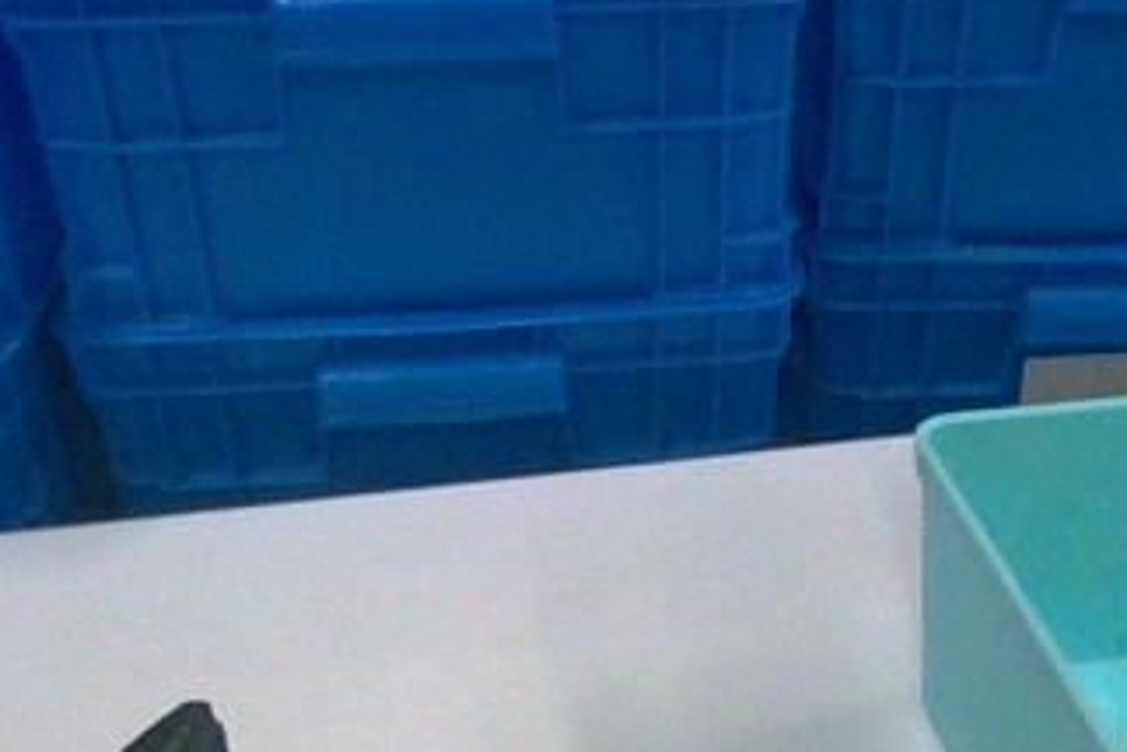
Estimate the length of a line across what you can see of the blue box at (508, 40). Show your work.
Real size: about 29.0 cm
Edges: (26, 67), (795, 24)
Size in pixels = sqrt((795 - 26)^2 + (67 - 24)^2) = 770 px
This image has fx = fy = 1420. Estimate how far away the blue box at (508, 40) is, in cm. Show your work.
Depth = focal length * real size / size in pixels = 1420 * 29.0 / 770 = 53.5 cm
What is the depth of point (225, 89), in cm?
53.3
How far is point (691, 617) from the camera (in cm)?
50.3
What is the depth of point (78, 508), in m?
0.632
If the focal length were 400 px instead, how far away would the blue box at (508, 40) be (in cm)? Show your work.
Depth = focal length * real size / size in pixels = 400 * 29.0 / 770 = 15.1 cm
